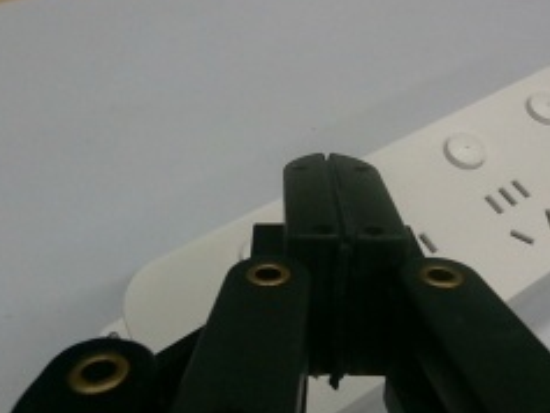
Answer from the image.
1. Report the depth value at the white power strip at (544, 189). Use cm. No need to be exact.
From where the picture was taken, the white power strip at (544, 189) is about 17 centimeters away.
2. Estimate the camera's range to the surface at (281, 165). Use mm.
From where the picture was taken, the surface at (281, 165) is about 217 millimeters away.
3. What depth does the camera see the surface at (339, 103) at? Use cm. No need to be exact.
From the viewpoint of this photo, the surface at (339, 103) is 24 centimeters away.
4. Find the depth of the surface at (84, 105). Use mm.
Looking through the camera, the surface at (84, 105) is about 233 millimeters away.
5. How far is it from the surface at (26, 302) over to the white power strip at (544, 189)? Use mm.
The distance separating the surface at (26, 302) and the white power strip at (544, 189) is roughly 190 millimeters.
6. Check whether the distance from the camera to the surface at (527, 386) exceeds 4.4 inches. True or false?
False
